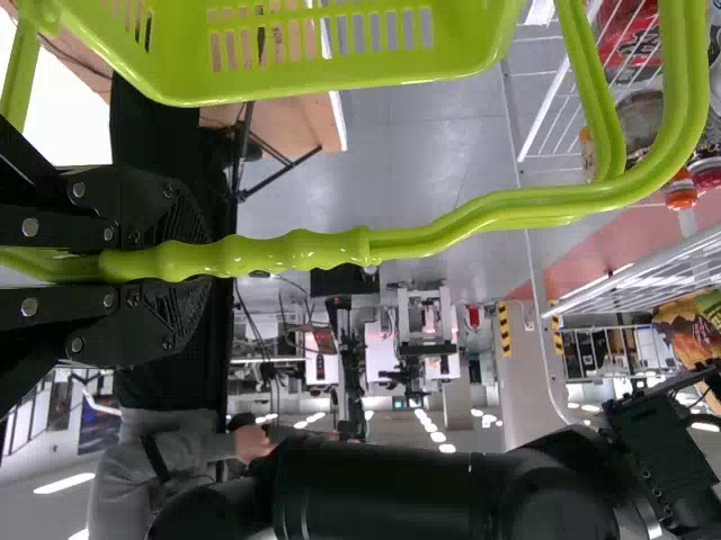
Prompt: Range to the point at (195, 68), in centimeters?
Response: Roughly 33.6 cm

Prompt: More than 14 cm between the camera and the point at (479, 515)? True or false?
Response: True

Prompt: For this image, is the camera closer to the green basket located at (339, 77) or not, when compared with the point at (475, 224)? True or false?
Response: False

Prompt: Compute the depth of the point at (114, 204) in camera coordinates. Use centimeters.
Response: Roughly 15.5 cm

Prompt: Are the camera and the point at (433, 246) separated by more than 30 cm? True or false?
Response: False

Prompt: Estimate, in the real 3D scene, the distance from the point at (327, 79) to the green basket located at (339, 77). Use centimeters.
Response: Roughly 0.9 cm

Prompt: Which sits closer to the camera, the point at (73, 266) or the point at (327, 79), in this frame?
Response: The point at (73, 266)

